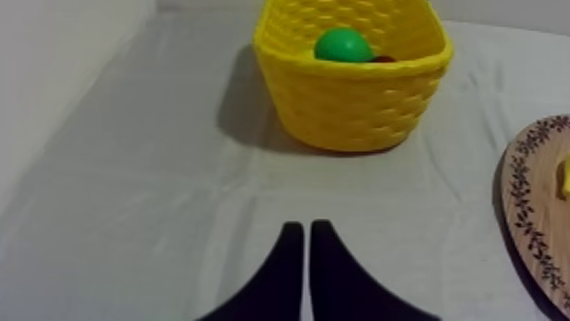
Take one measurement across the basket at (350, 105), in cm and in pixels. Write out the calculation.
Real size ≈ 15.9 cm
Edge pixels: (254, 45), (438, 79)
Apparent size = √((438 − 254)² + (79 − 45)²) = 187 px
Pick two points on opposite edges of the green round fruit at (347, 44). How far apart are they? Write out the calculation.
Real size ≈ 5.9 cm
Edge pixels: (315, 44), (368, 44)
Apparent size = 368 − 315 = 53 px
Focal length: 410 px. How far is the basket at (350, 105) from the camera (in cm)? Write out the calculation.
Depth = focal length × real size ÷ apparent size = 410 × 15.9 ÷ 187 = 34.9 cm
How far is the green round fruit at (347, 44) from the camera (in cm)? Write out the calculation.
Depth = focal length × real size ÷ apparent size = 410 × 5.9 ÷ 53 = 45.6 cm
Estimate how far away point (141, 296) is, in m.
0.274
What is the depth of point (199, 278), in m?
0.290
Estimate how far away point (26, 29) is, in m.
0.369
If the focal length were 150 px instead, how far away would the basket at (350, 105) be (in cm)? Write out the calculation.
Depth = focal length × real size ÷ apparent size = 150 × 15.9 ÷ 187 = 12.8 cm
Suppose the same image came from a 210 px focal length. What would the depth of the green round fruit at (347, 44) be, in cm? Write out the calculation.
Depth = focal length × real size ÷ apparent size = 210 × 5.9 ÷ 53 = 23.4 cm
